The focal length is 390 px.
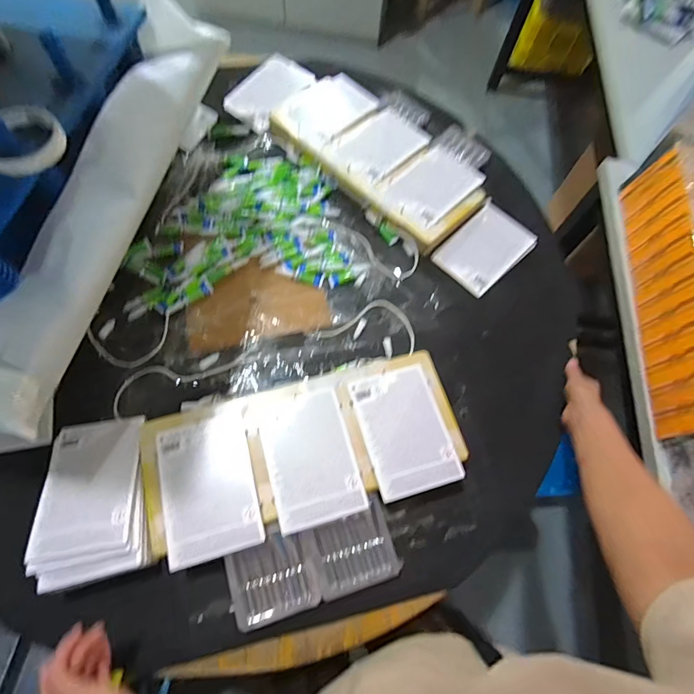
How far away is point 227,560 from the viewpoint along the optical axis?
1.570 ft

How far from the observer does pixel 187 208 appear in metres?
0.696

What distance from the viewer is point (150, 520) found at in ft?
1.555

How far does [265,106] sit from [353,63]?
175.9 centimetres

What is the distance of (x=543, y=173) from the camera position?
2133 mm

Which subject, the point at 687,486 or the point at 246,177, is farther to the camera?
the point at 246,177

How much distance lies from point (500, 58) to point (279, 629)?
2.508 metres

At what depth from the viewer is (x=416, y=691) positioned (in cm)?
34.6

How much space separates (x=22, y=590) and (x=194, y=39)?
0.817m

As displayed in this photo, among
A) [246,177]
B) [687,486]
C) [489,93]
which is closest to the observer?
[687,486]

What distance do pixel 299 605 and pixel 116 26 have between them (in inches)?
32.41

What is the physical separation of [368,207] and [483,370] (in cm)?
35.6

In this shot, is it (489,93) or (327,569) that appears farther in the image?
(489,93)

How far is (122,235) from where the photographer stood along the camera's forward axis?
1.682 ft

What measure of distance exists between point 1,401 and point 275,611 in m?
0.392

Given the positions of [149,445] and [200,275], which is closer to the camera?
[149,445]

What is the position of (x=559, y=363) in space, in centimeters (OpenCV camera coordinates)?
(34.6, 2.8, 65.0)

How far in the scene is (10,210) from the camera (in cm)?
42.9

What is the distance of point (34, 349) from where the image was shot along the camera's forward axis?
42.8 centimetres

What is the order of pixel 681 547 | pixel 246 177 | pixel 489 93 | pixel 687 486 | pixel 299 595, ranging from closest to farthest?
pixel 681 547, pixel 299 595, pixel 687 486, pixel 246 177, pixel 489 93

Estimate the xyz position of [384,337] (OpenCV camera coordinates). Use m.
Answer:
(0.060, -0.015, 0.642)

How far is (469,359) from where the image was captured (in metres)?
0.638

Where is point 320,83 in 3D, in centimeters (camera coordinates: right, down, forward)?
(-5.8, -55.4, 82.8)
